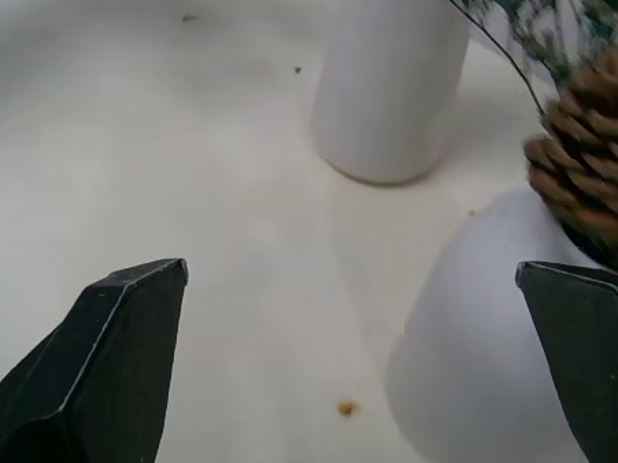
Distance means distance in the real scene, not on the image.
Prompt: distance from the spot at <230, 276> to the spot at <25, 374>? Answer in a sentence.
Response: The estimated distance from the spot at <25, 374> to the spot at <230, 276> is 21.1 cm.

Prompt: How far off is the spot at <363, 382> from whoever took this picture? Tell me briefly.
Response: The spot at <363, 382> sits 24.8 cm from the camera.

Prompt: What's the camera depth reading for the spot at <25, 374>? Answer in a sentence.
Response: The camera is separated from the spot at <25, 374> by 6.2 cm.

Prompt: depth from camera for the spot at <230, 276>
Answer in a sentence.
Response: The spot at <230, 276> appears at a camera distance of 27.3 cm.

